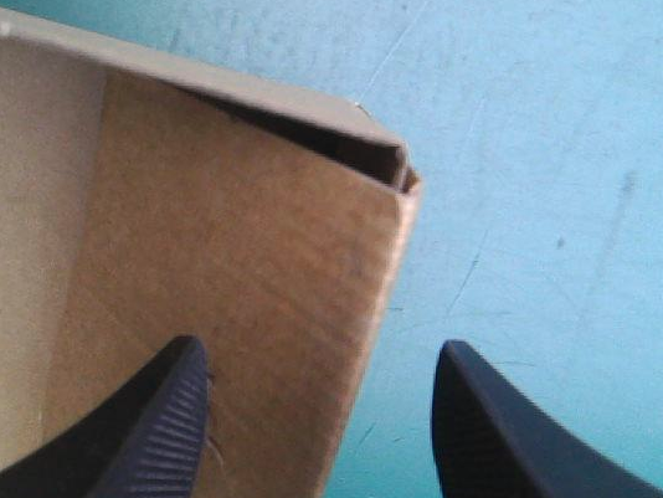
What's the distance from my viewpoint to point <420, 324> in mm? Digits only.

261

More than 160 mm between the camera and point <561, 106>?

Yes

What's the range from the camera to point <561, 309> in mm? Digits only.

268

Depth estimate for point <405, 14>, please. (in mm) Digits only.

245

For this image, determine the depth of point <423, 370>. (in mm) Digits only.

264

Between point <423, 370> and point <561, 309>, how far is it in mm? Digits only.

65

